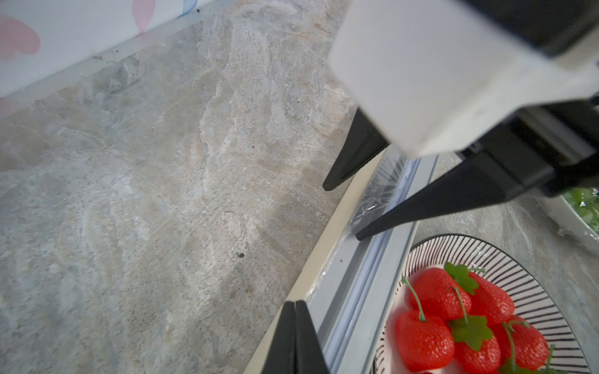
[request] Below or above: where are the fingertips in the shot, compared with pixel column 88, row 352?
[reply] The fingertips appear above pixel column 88, row 352 in the shot.
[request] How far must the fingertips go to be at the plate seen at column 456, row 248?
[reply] I estimate 0.19 metres.
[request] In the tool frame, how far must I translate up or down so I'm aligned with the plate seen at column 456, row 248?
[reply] You'd move 0.05 metres down.
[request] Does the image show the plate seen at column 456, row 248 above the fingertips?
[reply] Yes.
